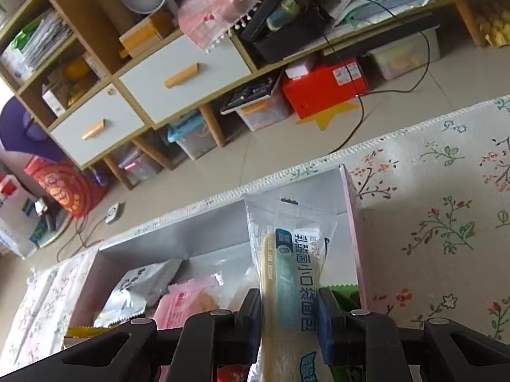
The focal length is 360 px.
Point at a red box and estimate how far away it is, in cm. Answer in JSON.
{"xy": [325, 86], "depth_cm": 96.9}
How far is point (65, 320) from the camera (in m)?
0.346
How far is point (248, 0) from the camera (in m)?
0.798
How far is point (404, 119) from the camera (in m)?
0.832
